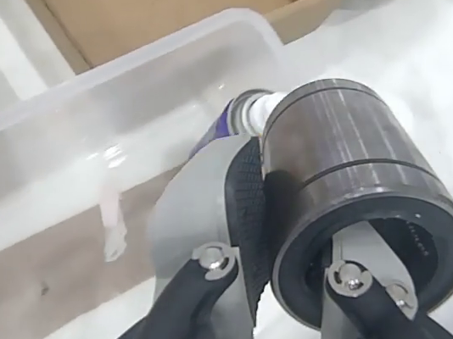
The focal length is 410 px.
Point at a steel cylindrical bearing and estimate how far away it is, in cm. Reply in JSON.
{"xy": [354, 164], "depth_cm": 11.2}
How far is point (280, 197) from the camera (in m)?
0.123
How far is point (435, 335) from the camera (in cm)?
8.2
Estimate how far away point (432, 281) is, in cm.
12.1
